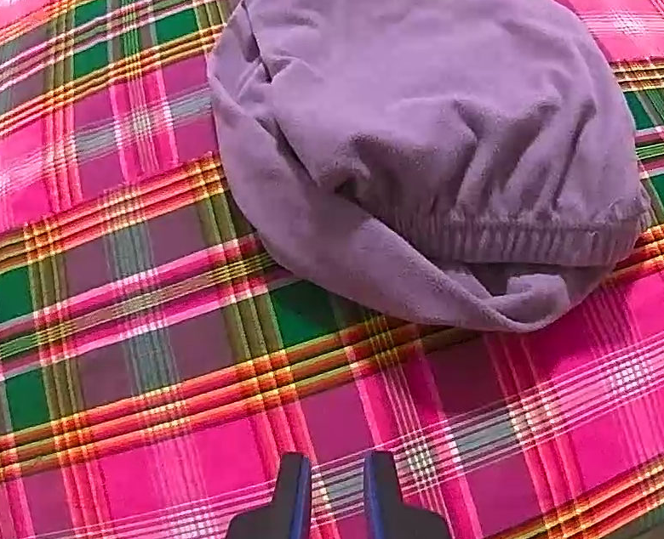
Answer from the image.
Let me check the distance from pixel (246, 408) to pixel (583, 426). (Unit: centimetres) Digits only. 19.8
Estimate depth: pixel (246, 408). (Unit: centimetres) Digits only. 28.6
What is the distance between the camera and pixel (38, 203) in centimetres? Digits only. 33.9
When you look at this picture and think about how far things are from the camera, which would you say is nearer, pixel (122, 320) or pixel (48, 94)? pixel (122, 320)
Can you see whether pixel (400, 354) or pixel (467, 116) is farther from the camera? pixel (400, 354)
For this image, determine the depth of pixel (583, 426). (Unit: centimetres) Digits only. 27.0
